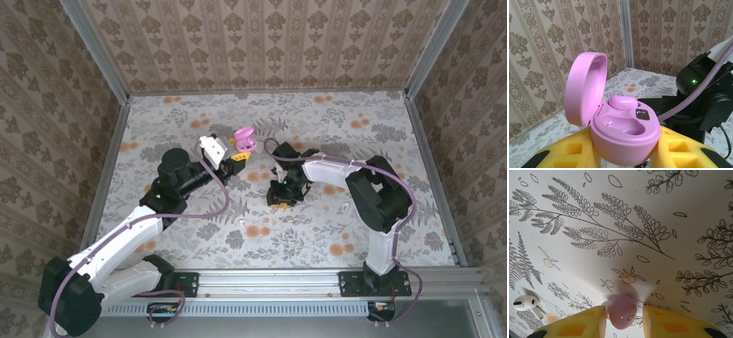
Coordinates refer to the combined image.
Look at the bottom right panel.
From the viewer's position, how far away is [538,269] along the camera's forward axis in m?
0.12

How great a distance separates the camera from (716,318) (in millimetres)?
73

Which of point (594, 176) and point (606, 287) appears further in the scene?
point (606, 287)

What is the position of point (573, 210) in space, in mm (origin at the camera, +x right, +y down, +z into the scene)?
(-25, -22, 80)

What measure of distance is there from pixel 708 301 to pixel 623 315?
1.77 inches

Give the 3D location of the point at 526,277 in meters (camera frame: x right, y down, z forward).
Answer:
(-0.088, 0.022, 0.143)

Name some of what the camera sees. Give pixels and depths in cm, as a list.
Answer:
- white stemmed earbud [526, 303]: 14.7 cm
- table [653, 218]: 6.3 cm

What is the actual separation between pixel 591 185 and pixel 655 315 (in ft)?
0.22

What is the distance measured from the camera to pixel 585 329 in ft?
0.21

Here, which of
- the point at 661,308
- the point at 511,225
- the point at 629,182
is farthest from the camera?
the point at 511,225

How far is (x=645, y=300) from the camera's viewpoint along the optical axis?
88 mm

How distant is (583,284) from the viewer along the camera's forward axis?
0.352 feet

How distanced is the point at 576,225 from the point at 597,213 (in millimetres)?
17

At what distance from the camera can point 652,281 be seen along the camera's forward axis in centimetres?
7.9

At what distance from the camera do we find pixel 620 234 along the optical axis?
2.91 inches

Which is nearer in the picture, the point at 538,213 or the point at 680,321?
the point at 680,321

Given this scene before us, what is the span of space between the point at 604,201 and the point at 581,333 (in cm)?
6.1

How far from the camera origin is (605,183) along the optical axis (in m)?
0.07
